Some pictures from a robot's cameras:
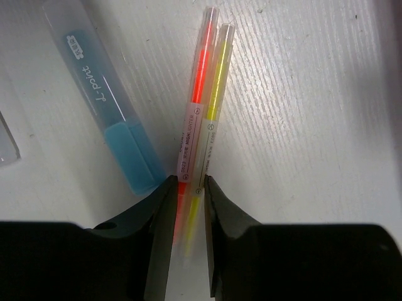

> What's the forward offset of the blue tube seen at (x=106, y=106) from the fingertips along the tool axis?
around 0.025 m
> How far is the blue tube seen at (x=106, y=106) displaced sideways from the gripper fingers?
0.047 m to the left
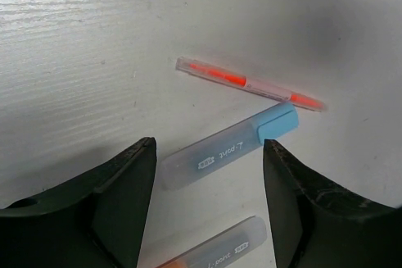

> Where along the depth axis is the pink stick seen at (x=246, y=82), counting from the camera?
around 0.238 m
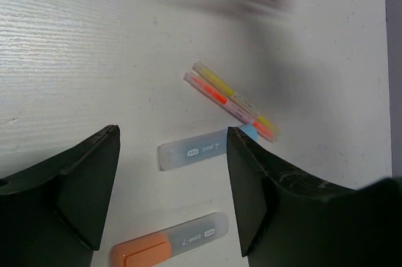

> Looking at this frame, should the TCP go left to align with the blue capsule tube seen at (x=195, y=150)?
no
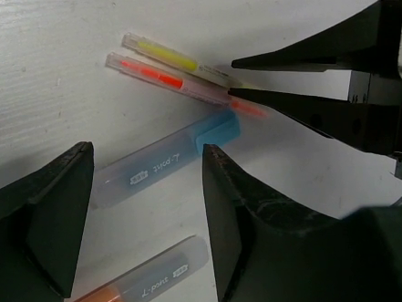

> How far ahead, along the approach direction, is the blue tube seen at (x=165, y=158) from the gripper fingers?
around 0.039 m
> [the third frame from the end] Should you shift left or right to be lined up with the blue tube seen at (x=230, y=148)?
right
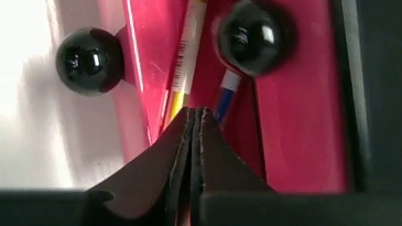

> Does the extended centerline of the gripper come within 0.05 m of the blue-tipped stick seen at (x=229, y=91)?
no
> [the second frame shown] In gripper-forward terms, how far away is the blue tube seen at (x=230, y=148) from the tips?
around 0.040 m
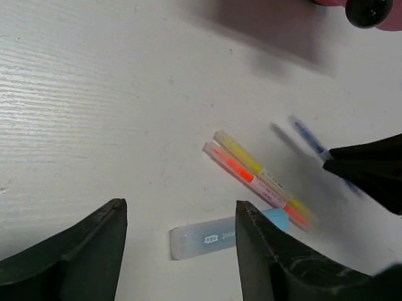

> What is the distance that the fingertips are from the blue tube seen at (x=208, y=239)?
around 0.120 m
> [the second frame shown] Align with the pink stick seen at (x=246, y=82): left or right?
right
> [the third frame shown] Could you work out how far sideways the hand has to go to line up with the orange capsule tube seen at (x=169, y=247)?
0.005 m to the left
